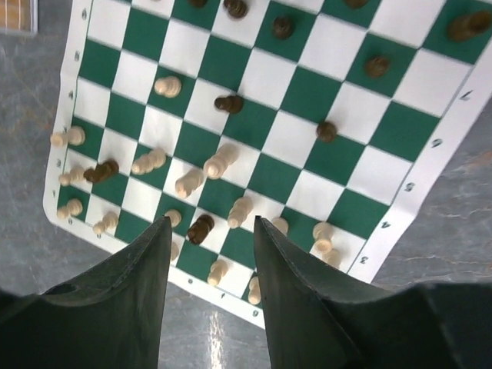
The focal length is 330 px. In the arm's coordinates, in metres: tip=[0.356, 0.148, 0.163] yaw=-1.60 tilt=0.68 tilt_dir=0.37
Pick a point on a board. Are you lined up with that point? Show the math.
Board: at (354, 182)
Spot straight below the gripper: (263, 162)
Gap right in the picture: about 0.073 m
Gap up in the picture: about -0.013 m
Picture right, in the arm's axes = (cos(yaw), sin(yaw)) = (cos(-1.60), sin(-1.60)) = (-0.029, -1.000)
Picture up, in the arm's axes = (-sin(yaw), cos(yaw)) = (1.000, -0.029)
Move = gap right * picture right + gap up * picture up = 0.073 * (-0.029, -1.000) + (-0.013) * (1.000, -0.029) = (-0.015, -0.073) m
Goal = tip + move = (0.356, 0.148) + (-0.015, -0.073) = (0.341, 0.075) m
Length of the move = sqrt((-0.015)^2 + (-0.073)^2) = 0.075 m
Lined up (within 0.02 m)? 0.075 >= 0.02, so no
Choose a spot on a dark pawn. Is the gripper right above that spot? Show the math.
Dark pawn: at (200, 228)
Spot straight below the gripper: (263, 162)
Gap right in the picture: about -0.051 m
Gap up in the picture: about -0.057 m
Picture right, in the arm's axes = (cos(yaw), sin(yaw)) = (cos(-1.60), sin(-1.60)) = (-0.029, -1.000)
Picture up, in the arm's axes = (-sin(yaw), cos(yaw)) = (1.000, -0.029)
Move = gap right * picture right + gap up * picture up = -0.051 * (-0.029, -1.000) + (-0.057) * (1.000, -0.029) = (-0.056, 0.053) m
Goal = tip + move = (0.356, 0.148) + (-0.056, 0.053) = (0.300, 0.201) m
Length of the move = sqrt((-0.056)^2 + 0.053^2) = 0.077 m
Lined up (within 0.02 m)? 0.077 >= 0.02, so no
